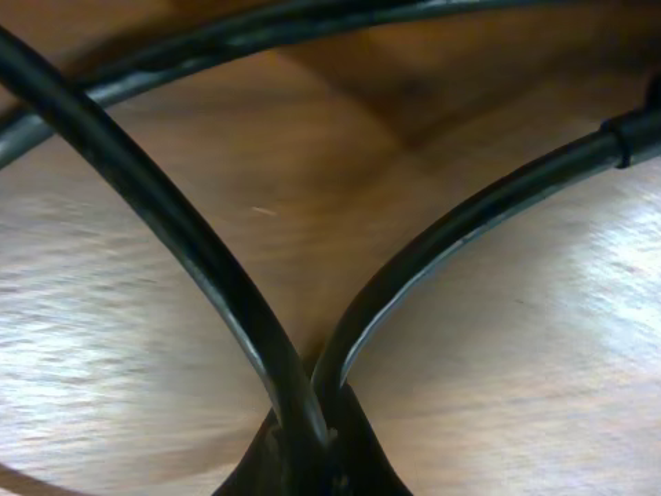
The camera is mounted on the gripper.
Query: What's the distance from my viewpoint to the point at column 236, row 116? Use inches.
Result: 2.8
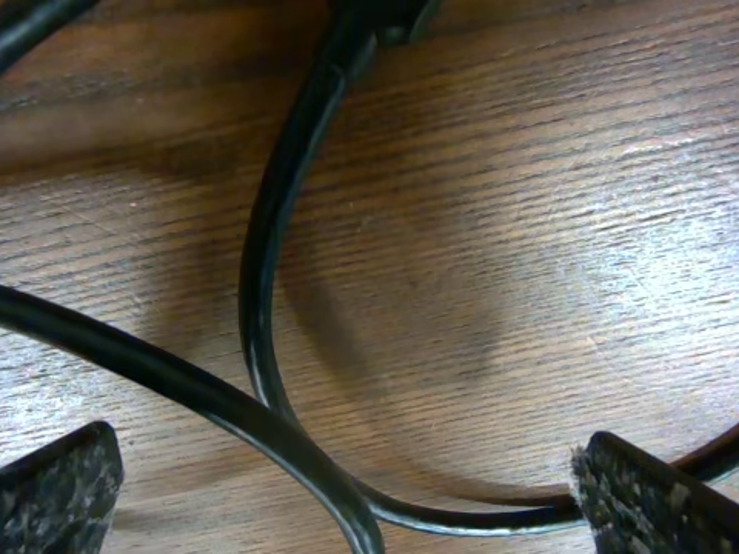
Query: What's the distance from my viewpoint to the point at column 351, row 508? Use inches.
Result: 3.6
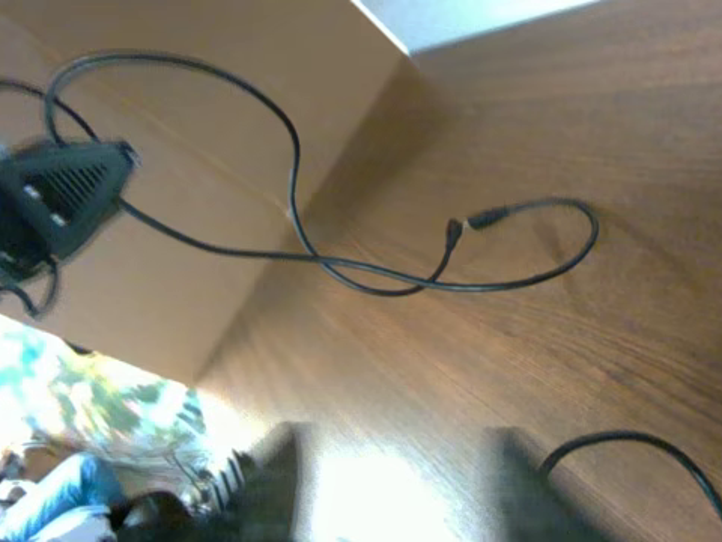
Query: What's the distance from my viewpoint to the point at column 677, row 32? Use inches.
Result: 17.7
